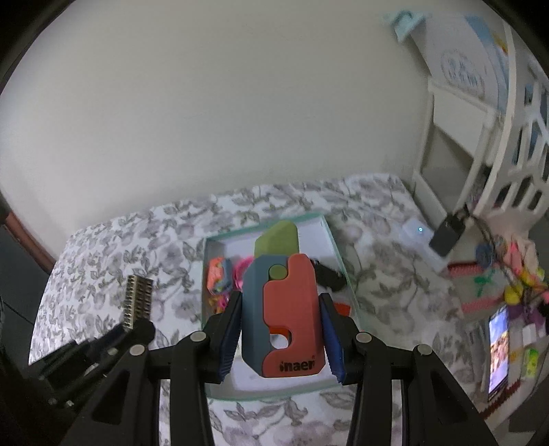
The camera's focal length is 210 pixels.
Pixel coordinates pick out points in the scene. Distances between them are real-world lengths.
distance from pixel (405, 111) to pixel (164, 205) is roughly 698 mm
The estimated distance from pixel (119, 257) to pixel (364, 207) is 629 mm.
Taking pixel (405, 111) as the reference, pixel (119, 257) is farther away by 82 mm.
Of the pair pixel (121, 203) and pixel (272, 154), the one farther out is pixel (121, 203).
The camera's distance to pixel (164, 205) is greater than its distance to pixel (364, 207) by 123 mm.
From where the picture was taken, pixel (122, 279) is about 406 mm away.
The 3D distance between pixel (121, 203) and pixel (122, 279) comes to 302 mm.
